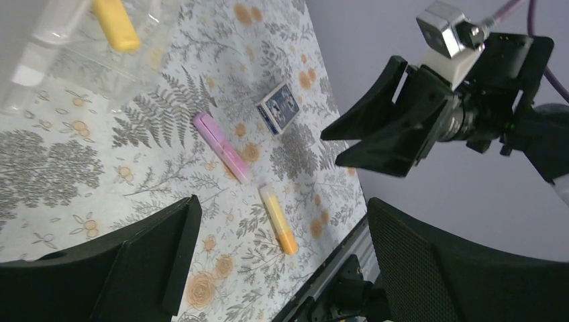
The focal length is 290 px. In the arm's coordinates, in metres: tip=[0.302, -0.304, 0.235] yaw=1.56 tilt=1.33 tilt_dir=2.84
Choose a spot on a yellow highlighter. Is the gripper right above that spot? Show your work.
Yellow highlighter: at (285, 235)
Going straight down, the gripper lands at: (112, 228)
Gap right in the picture ≈ 0.247 m
Gap up in the picture ≈ 0.009 m (as if seen from straight overhead; perspective puts the point's pixel below the landing spot)
Picture right, in the arm's axes = (cos(yaw), sin(yaw)) = (cos(1.56), sin(1.56)) = (0.011, 1.000)
Picture up, in the arm's axes = (-sin(yaw), cos(yaw)) = (-1.000, 0.011)
Move = gap right × picture right + gap up × picture up = 0.247 × (0.011, 1.000) + 0.009 × (-1.000, 0.011) = (-0.006, 0.247) m
Goal = tip + move = (0.302, -0.304) + (-0.006, 0.247) = (0.296, -0.057) m
Distance to move = √((-0.006)² + 0.247²) = 0.247 m
Lined up (within 0.02 m)? 0.247 ≥ 0.02, so no
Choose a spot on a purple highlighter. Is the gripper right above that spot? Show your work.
Purple highlighter: at (210, 131)
Going straight down, the gripper lands at: (112, 228)
Gap right in the picture ≈ 0.090 m
Gap up in the picture ≈ 0.131 m
Picture right, in the arm's axes = (cos(yaw), sin(yaw)) = (cos(1.56), sin(1.56)) = (0.011, 1.000)
Picture up, in the arm's axes = (-sin(yaw), cos(yaw)) = (-1.000, 0.011)
Move = gap right × picture right + gap up × picture up = 0.090 × (0.011, 1.000) + 0.131 × (-1.000, 0.011) = (-0.130, 0.091) m
Goal = tip + move = (0.302, -0.304) + (-0.130, 0.091) = (0.172, -0.213) m
Distance to move = √((-0.130)² + 0.091²) = 0.159 m
Lined up (within 0.02 m)? 0.159 ≥ 0.02, so no
